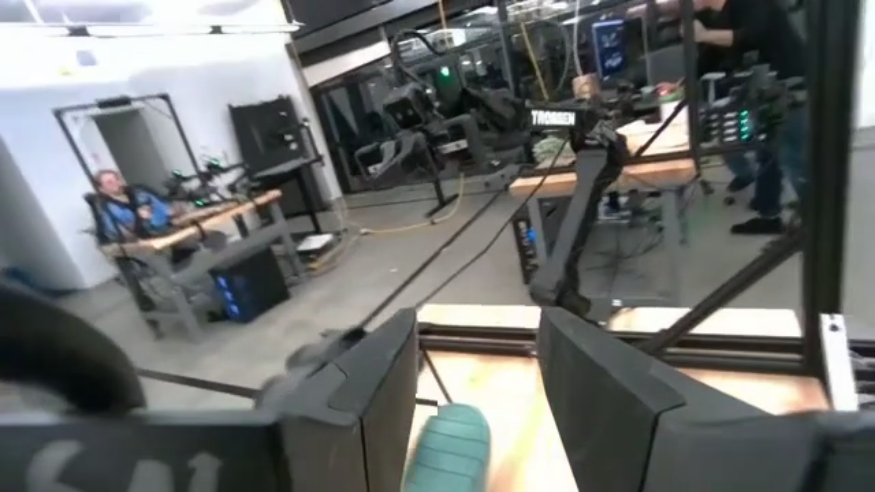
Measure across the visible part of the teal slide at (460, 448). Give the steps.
Physical span ≈ 10.4 cm
Endpoints: (416, 448), (490, 448)
Apparent span = 490 - 416 = 74 px
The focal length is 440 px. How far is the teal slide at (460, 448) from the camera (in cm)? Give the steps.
Distance from the camera = focal length × physical span / apparent span = 440 × 10.4 / 74 = 61.8 cm
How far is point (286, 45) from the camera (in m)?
5.10
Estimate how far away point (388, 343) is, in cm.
8.3
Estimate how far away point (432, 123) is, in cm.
55.4
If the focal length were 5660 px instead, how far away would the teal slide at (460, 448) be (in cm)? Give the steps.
Distance from the camera = focal length × physical span / apparent span = 5660 × 10.4 / 74 = 795.5 cm
